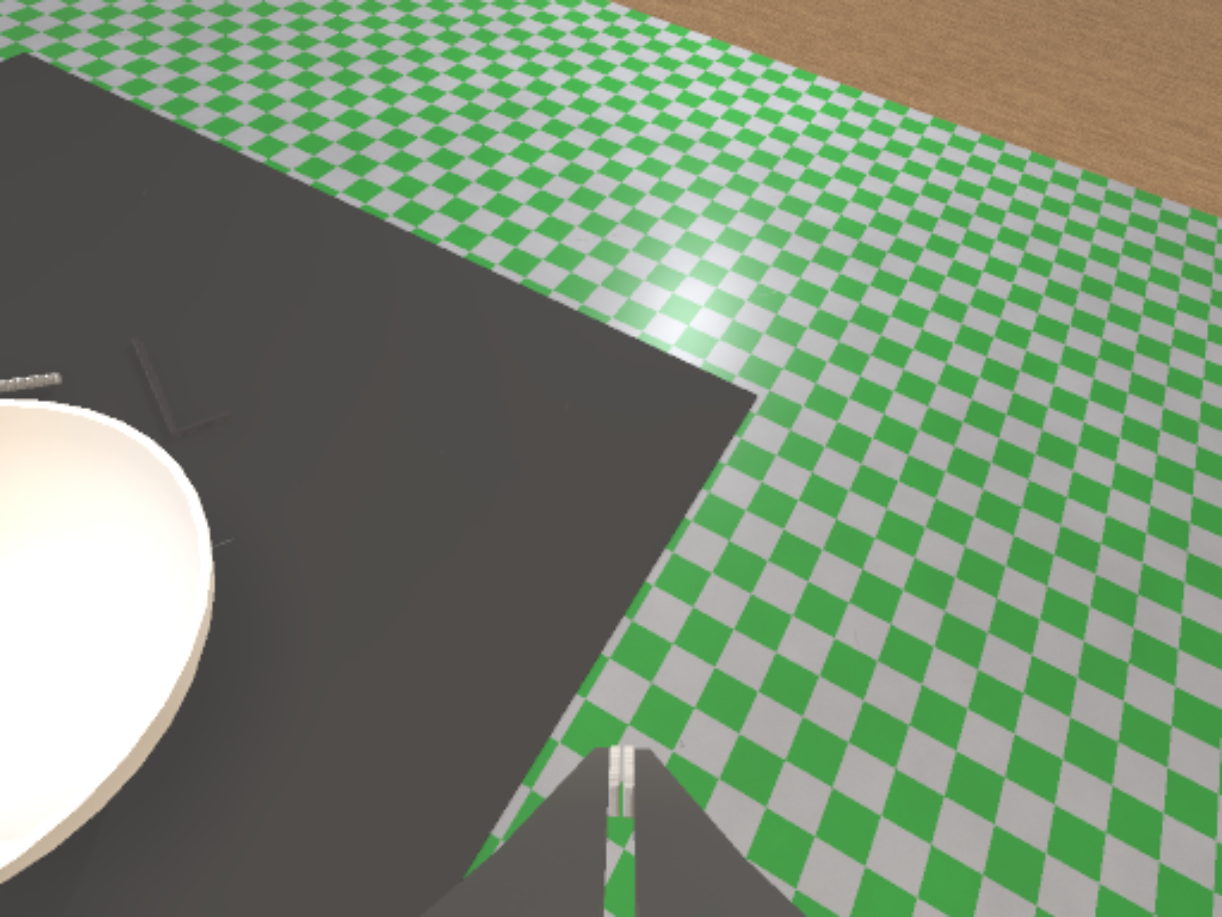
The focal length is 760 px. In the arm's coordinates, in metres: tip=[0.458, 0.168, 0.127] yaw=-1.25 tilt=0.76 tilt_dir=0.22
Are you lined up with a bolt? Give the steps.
Bolt: at (29, 383)
Going straight down, the gripper lands at: (581, 865)
Offset right in the picture ≈ -0.246 m
Offset up in the picture ≈ 0.172 m
Picture right, in the arm's axes = (cos(yaw), sin(yaw)) = (cos(-1.25), sin(-1.25)) = (0.315, -0.949)
Picture up, in the arm's axes = (-sin(yaw), cos(yaw)) = (0.949, 0.315)
Move = offset right * picture right + offset up * picture up = -0.246 * (0.315, -0.949) + 0.172 * (0.949, 0.315) = (0.086, 0.288) m
Target = tip + move = (0.458, 0.168) + (0.086, 0.288) = (0.544, 0.456) m
Distance to move = sqrt(0.086^2 + 0.288^2) = 0.301 m
Lined up (within 0.02 m)? 0.301 >= 0.02, so no
